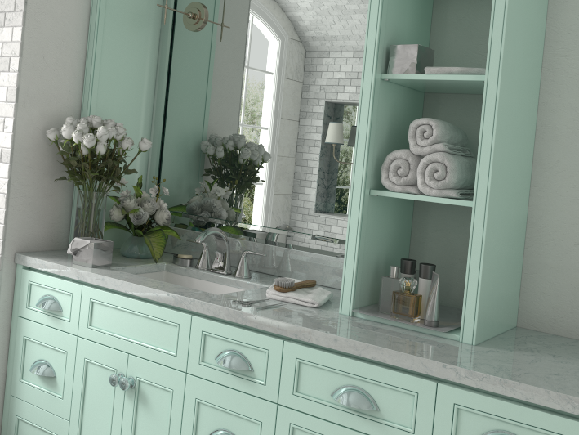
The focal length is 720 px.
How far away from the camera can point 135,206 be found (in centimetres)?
336

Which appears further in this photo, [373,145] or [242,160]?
[242,160]

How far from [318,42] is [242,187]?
77 cm

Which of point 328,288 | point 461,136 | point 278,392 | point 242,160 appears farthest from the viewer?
point 242,160

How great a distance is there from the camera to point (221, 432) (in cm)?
256

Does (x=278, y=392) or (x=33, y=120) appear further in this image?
(x=33, y=120)

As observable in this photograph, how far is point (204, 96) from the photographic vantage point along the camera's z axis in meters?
3.53

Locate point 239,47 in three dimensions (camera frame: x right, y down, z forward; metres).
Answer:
(-0.24, -0.81, 3.41)

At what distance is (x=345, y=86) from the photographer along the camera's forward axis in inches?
122

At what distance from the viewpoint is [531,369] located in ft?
7.02

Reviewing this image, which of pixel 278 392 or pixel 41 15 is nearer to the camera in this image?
pixel 278 392

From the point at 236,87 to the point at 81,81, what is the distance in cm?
74

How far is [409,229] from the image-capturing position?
115 inches

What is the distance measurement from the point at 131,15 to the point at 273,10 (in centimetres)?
74

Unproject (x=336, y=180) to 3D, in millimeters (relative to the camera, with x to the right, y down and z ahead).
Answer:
(204, -161, 3124)

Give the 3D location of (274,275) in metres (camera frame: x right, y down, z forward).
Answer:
(-0.07, 0.26, 3.30)

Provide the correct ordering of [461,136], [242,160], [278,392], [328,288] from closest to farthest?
[278,392] → [461,136] → [328,288] → [242,160]

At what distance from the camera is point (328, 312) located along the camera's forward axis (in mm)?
2629

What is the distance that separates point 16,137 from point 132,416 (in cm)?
130

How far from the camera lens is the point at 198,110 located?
3.56 meters

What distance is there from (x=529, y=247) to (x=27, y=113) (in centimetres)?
217

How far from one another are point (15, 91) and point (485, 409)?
2.29m

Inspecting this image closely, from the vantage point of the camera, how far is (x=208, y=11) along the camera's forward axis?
11.5ft
